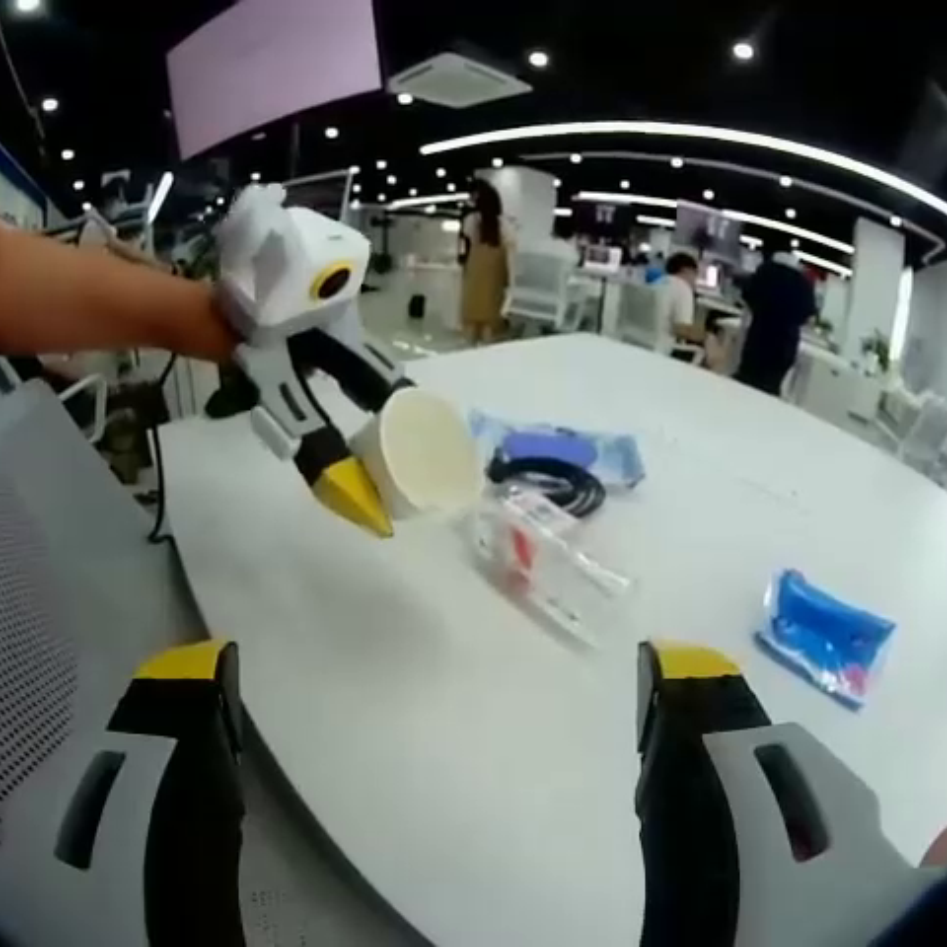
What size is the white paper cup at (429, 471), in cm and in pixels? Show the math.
Physical size ~ 6.7 cm
Edge pixels: (389, 400), (452, 512)
Size in pixels = sqrt((452 - 389)**2 + (512 - 400)**2) = 129 px
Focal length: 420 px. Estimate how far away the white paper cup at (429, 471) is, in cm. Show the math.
Depth = focal length * physical size / size in pixels = 420 * 6.7 / 129 = 21.8 cm
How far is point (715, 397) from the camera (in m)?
0.729
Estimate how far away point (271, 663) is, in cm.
22.8
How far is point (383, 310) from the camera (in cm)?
535.7
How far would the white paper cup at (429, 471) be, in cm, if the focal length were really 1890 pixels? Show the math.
Depth = focal length * physical size / size in pixels = 1890 * 6.7 / 129 = 98.2 cm
